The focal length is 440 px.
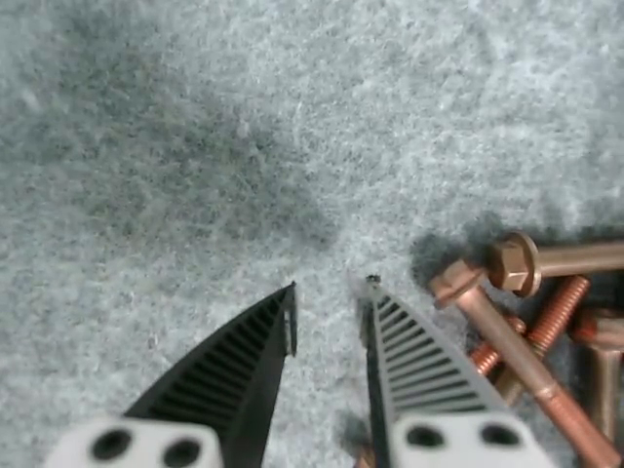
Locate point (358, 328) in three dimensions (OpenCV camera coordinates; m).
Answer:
(0.015, 0.032, 0.148)

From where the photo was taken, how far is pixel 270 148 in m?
0.14

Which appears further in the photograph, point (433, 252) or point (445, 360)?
point (433, 252)

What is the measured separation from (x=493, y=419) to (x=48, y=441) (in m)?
0.15

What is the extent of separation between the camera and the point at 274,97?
14.3cm

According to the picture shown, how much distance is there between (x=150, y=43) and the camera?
0.14 meters

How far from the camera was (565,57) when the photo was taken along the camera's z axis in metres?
0.14

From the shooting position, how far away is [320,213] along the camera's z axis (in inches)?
5.72

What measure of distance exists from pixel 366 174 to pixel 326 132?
0.75 inches

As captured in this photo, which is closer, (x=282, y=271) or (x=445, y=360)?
(x=445, y=360)

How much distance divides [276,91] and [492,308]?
9.7 centimetres

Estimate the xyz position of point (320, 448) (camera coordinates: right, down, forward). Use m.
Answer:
(0.003, 0.074, 0.151)

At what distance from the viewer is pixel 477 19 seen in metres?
0.14

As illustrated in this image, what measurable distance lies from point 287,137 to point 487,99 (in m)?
0.07

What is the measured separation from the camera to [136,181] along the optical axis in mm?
145

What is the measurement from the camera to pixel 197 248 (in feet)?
0.48

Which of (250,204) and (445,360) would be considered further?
(250,204)

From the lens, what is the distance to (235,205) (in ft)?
0.48

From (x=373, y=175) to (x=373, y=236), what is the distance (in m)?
0.02

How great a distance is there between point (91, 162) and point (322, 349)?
0.10 m

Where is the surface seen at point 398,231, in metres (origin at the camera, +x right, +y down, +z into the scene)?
(0.029, -0.001, 0.146)
